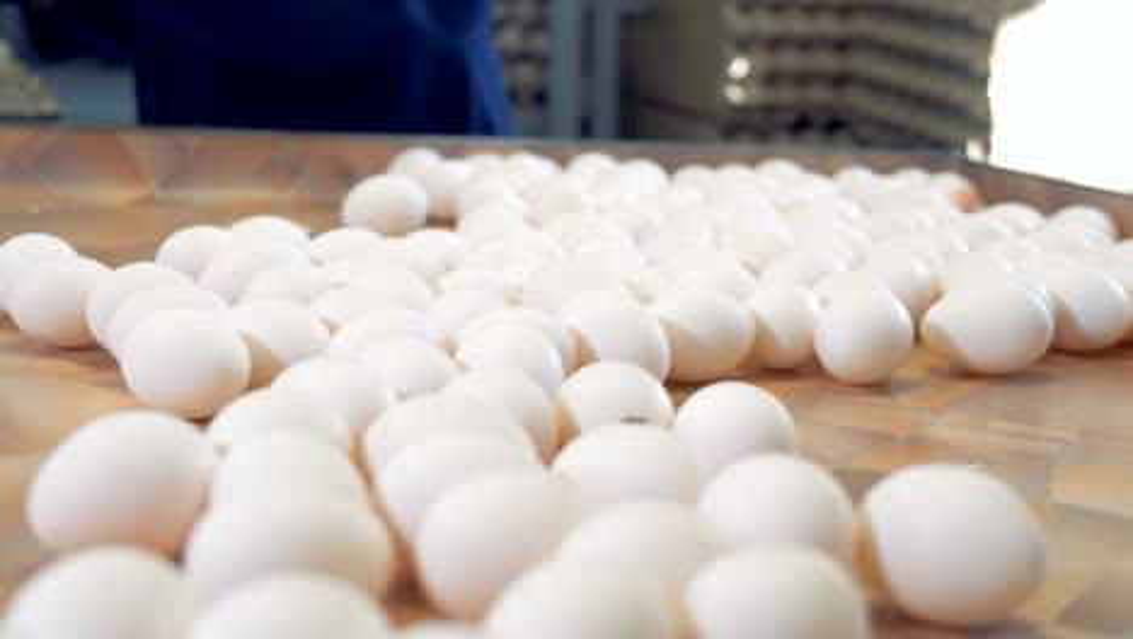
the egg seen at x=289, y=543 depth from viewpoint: 50.5 cm
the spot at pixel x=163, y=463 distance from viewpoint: 55.4 cm
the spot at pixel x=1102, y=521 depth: 62.9 cm
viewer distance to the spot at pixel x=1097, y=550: 60.4 cm
